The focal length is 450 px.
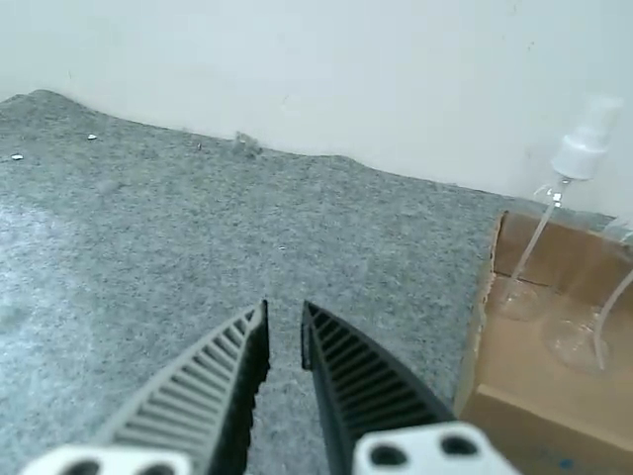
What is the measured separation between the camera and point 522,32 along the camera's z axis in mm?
440

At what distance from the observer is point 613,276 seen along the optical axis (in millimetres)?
368

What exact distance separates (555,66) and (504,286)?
0.24 metres

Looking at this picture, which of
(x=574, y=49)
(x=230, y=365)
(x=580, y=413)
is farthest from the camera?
(x=574, y=49)

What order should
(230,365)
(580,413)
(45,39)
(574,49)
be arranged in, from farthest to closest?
(45,39) > (574,49) > (580,413) > (230,365)

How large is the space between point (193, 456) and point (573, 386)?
0.33 meters

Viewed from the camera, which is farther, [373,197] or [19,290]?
[373,197]

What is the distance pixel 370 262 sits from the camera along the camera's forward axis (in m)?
0.40

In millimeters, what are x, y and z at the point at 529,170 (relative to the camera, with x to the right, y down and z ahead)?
(253, -82, 529)

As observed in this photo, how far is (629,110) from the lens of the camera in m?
0.45

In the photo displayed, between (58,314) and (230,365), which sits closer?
(230,365)

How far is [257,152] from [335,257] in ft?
0.71

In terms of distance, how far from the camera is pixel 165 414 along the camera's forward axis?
0.08 metres

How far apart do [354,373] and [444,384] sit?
255 mm

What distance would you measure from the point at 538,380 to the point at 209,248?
0.943 ft

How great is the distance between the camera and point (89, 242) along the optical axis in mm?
397

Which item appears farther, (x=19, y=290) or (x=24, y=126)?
(x=24, y=126)

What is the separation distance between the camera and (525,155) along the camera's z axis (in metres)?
0.52

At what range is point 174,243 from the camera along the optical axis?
1.335ft

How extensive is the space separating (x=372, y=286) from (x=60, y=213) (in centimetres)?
29.8

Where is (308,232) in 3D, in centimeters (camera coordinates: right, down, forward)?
(-0.7, -0.8, 43.1)

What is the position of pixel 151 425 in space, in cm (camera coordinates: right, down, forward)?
(-3.0, 3.4, 8.2)

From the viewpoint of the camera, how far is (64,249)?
0.39 meters
